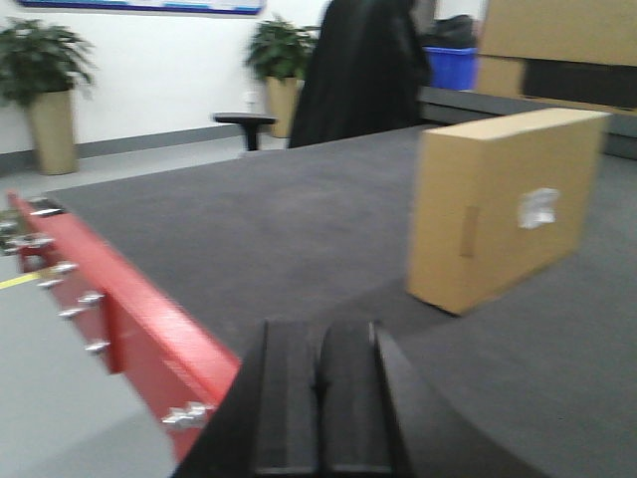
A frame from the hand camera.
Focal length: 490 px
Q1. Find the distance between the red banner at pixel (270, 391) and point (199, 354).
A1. no red banner in view

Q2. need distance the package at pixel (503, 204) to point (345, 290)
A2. 16.2 cm

